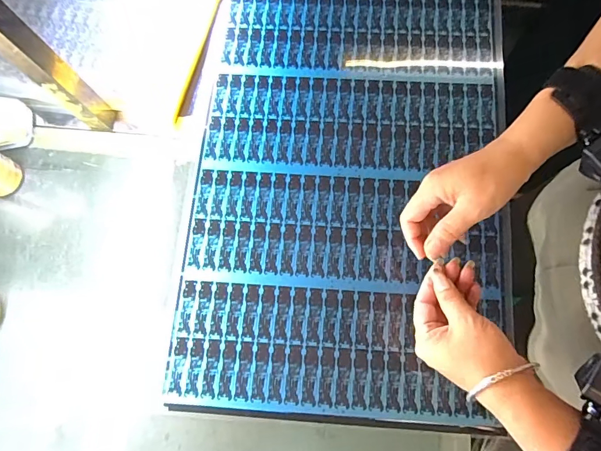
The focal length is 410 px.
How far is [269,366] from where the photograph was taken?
475 mm

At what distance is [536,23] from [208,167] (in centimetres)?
128.1

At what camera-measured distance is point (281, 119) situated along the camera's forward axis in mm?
559

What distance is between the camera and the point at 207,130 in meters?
0.562

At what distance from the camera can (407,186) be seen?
519 millimetres

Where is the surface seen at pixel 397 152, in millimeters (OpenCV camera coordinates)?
(129, -98, 531)

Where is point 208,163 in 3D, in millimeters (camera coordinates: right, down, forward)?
(-120, -83, 547)

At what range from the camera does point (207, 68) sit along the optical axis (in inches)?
22.80

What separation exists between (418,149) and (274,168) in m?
0.193

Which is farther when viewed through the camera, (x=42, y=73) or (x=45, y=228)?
(x=45, y=228)

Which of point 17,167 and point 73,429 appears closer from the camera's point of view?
point 73,429

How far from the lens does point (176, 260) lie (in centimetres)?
51.5

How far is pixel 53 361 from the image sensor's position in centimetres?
51.0

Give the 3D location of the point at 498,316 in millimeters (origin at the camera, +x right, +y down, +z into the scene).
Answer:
(235, 107, 463)

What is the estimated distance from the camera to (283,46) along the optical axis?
1.929ft

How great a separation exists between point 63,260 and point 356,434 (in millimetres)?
416

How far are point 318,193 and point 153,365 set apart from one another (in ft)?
0.939

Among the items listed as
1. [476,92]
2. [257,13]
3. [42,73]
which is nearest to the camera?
[42,73]

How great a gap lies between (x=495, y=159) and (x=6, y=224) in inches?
23.31

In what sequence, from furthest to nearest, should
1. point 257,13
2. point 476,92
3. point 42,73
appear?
point 257,13 → point 476,92 → point 42,73

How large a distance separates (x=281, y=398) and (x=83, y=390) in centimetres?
23.6

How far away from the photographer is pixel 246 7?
61.5cm
